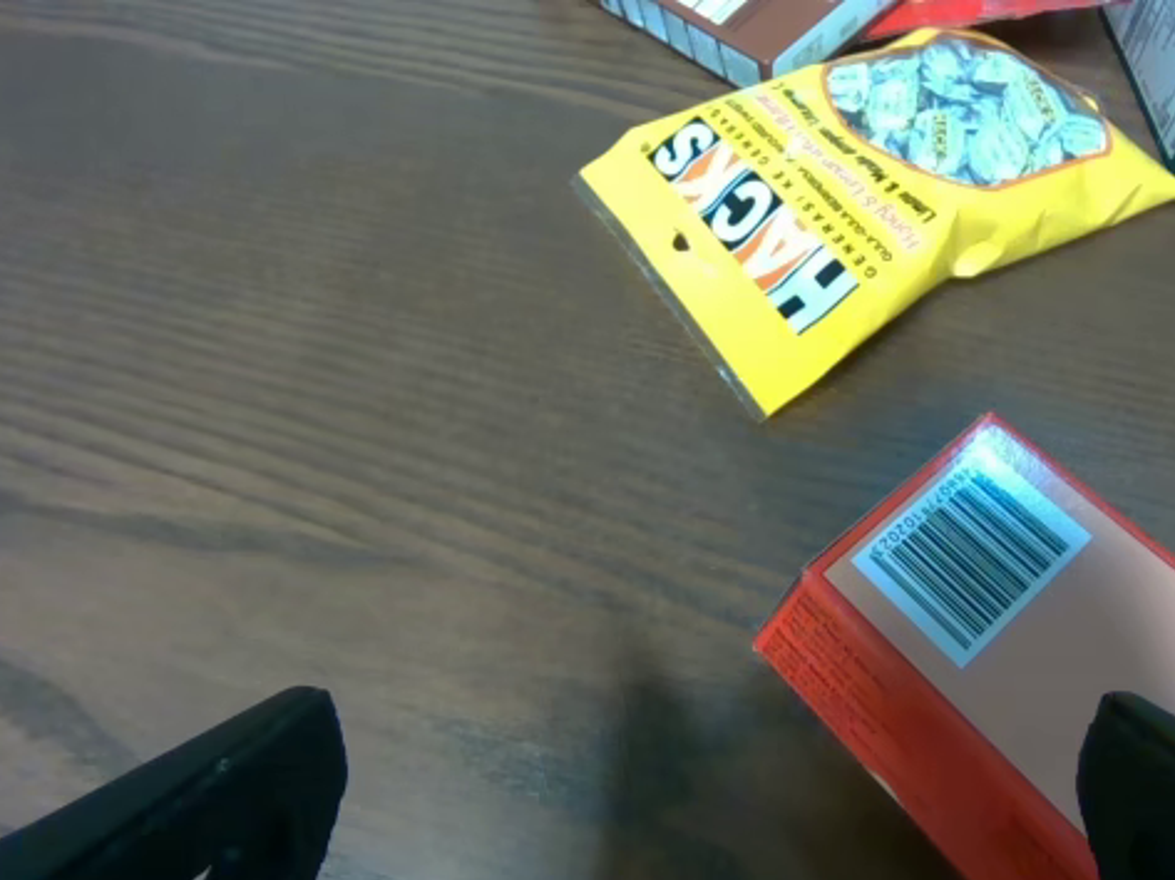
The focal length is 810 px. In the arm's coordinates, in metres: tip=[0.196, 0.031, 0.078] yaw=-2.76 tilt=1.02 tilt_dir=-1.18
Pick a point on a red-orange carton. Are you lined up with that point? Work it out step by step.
Red-orange carton: pixel (992, 607)
Where the gripper would land if lowered straight down: (704, 832)
Offset right in the image ≈ 0.055 m
Offset up in the image ≈ 0.035 m
Image right, in the arm's axes = (cos(yaw), sin(yaw)) = (cos(-2.76), sin(-2.76)) = (-0.928, -0.372)
Image up, in the arm's axes = (-sin(yaw), cos(yaw)) = (0.372, -0.928)
Move = offset right × image right + offset up × image up = 0.055 × (-0.928, -0.372) + 0.035 × (0.372, -0.928) = (-0.038, -0.053) m
New position = tip + move = (0.196, 0.031) + (-0.038, -0.053) = (0.158, -0.022) m
Length of the move = √((-0.038)² + (-0.053)²) = 0.065 m
Lined up (within 0.02 m)? 0.065 ≥ 0.02, so no
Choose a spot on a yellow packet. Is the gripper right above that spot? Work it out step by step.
Yellow packet: pixel (905, 165)
Where the gripper would land if lowered straight down: (704, 832)
Offset right in the image ≈ 0.059 m
Offset up in the image ≈ 0.179 m
Image right, in the arm's axes = (cos(yaw), sin(yaw)) = (cos(-2.76), sin(-2.76)) = (-0.928, -0.372)
Image up, in the arm's axes = (-sin(yaw), cos(yaw)) = (0.372, -0.928)
Move = offset right × image right + offset up × image up = 0.059 × (-0.928, -0.372) + 0.179 × (0.372, -0.928) = (0.012, -0.188) m
New position = tip + move = (0.196, 0.031) + (0.012, -0.188) = (0.208, -0.157) m
Length of the move = √(0.012² + (-0.188)²) = 0.188 m
Lined up (within 0.02 m)? 0.188 ≥ 0.02, so no
